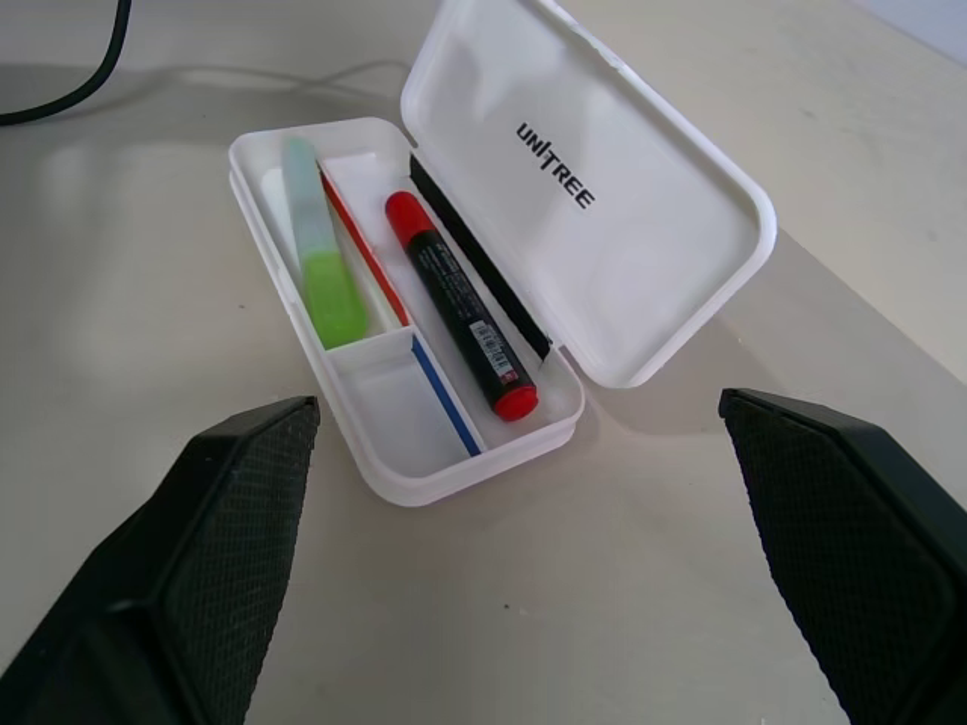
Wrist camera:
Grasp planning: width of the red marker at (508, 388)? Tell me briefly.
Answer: 1.7 centimetres or so.
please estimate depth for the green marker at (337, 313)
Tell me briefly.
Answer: Roughly 22.9 centimetres.
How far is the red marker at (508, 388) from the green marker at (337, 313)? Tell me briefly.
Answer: The distance is about 7.1 centimetres.
